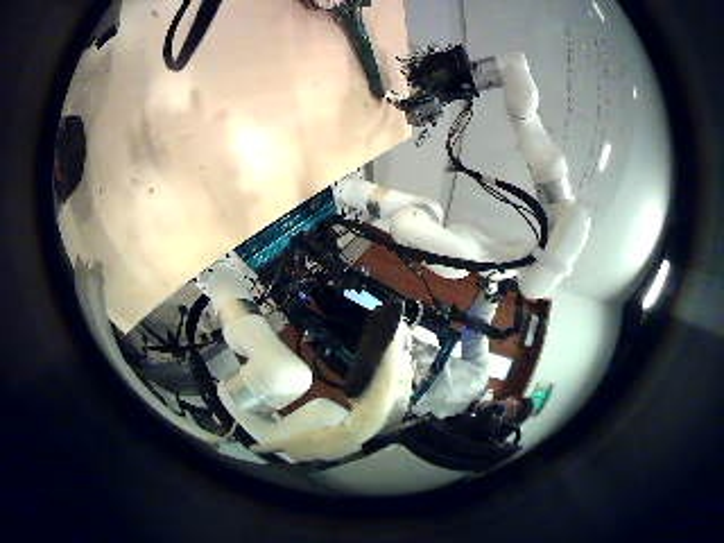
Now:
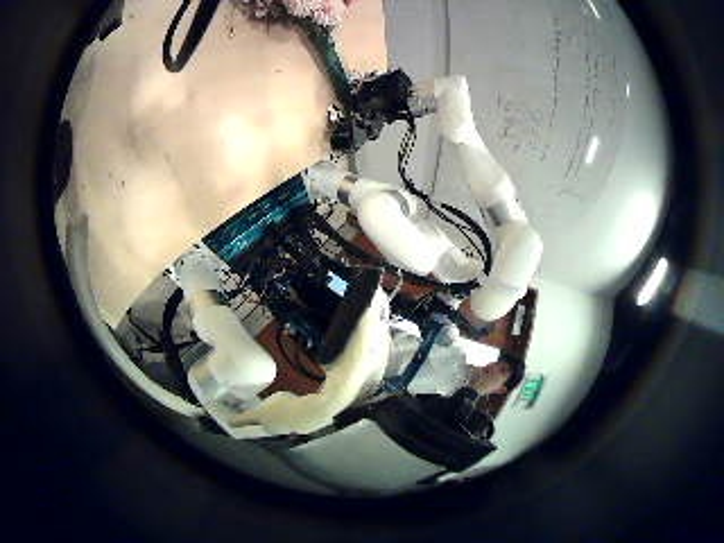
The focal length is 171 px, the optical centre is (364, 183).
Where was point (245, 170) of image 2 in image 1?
[281, 182]
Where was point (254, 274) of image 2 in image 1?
[278, 282]
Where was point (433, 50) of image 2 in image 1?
hidden
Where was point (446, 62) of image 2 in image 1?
hidden
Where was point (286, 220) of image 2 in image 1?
[314, 230]
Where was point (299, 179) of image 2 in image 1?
[329, 191]
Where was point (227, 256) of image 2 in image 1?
[255, 265]
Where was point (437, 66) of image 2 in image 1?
hidden
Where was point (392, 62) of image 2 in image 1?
hidden
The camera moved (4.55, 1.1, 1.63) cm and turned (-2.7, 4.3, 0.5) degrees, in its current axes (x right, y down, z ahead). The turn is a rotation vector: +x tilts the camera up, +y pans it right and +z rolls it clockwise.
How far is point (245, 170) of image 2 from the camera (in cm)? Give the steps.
In image 1: (281, 182)
Lens distortion: too large to triangulate
Depth by eye ~ 31.4 cm
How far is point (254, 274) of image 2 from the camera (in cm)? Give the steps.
In image 1: (278, 282)
Lens distortion: too large to triangulate
Depth by eye ~ 47.0 cm
